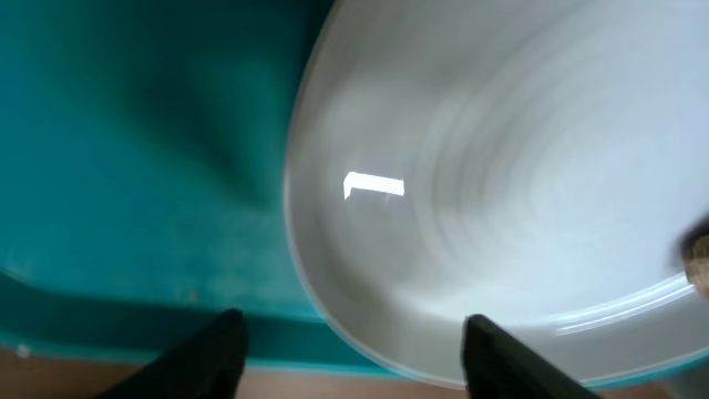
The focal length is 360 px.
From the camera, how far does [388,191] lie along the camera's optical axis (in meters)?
0.107

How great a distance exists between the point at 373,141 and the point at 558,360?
125 mm

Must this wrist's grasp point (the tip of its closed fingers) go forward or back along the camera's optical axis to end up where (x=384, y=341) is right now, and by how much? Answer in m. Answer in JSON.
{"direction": "forward", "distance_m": 0.038}

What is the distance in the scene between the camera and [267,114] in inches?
3.77

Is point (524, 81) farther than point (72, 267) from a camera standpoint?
No

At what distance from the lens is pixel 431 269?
127mm

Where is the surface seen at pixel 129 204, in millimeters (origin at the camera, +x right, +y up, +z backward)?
(-70, -1, -111)

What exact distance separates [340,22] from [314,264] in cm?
6.9

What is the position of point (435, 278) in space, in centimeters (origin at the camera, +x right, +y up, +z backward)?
(2.9, -2.8, -13.0)

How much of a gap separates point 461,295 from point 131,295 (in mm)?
124

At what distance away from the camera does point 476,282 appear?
0.432ft

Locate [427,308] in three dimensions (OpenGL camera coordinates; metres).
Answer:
(0.027, -0.041, -0.136)

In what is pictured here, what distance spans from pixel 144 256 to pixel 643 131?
6.28 inches

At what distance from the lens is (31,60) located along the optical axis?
86mm

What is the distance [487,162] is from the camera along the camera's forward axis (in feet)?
0.338

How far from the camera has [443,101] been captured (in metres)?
0.092

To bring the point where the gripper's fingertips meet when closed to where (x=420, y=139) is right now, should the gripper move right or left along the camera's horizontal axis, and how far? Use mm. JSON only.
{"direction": "right", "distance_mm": 19}

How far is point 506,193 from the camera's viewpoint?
0.110m

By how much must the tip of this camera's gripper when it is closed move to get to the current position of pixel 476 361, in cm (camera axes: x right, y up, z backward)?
(3.0, -0.5, 0.8)

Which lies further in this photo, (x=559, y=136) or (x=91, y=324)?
(x=91, y=324)

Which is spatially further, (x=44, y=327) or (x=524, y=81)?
(x=44, y=327)

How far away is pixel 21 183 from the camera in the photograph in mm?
105

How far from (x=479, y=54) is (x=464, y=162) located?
30mm

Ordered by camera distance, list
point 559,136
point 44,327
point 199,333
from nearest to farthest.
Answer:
point 199,333 < point 559,136 < point 44,327

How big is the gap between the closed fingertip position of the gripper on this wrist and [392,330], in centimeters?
4.5

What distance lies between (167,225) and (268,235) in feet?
0.106

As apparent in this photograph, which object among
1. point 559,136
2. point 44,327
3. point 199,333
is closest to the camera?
point 199,333
